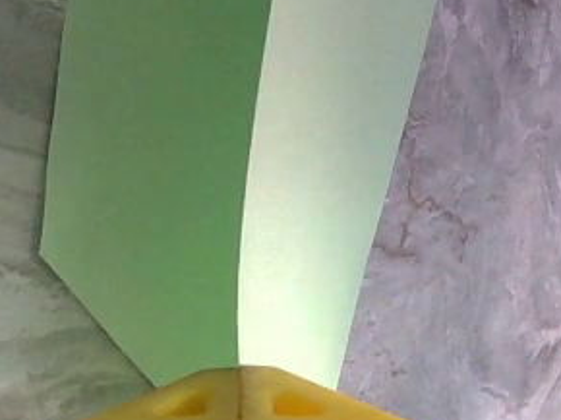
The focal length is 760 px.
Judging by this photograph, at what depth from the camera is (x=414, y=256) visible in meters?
0.230

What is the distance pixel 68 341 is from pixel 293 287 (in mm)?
36

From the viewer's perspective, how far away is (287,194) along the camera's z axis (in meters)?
0.111

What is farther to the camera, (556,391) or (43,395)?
(556,391)

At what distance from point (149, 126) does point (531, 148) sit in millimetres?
229

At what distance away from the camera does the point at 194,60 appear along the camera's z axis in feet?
0.282

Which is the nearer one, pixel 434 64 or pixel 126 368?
pixel 126 368

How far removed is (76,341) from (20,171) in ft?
0.109

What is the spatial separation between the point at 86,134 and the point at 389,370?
0.168m

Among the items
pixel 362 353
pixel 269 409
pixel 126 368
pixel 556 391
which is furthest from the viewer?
pixel 556 391

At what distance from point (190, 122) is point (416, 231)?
5.72 inches

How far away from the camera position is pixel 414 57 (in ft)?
0.490

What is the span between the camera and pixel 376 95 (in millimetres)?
135

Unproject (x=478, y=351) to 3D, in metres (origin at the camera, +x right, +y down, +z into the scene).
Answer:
(0.079, 0.056, 0.320)

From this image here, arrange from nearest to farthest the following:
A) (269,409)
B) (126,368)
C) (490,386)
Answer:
(269,409), (126,368), (490,386)

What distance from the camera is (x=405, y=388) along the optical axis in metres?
0.261

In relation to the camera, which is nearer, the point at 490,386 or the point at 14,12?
the point at 14,12

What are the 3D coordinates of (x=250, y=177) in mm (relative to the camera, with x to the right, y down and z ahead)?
(-4, -4, 88)

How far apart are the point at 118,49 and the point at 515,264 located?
0.863 ft

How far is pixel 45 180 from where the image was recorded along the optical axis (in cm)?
10.5

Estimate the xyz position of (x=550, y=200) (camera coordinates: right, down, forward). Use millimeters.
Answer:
(117, -5, 340)

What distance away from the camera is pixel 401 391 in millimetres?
258

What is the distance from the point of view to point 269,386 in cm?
8.6
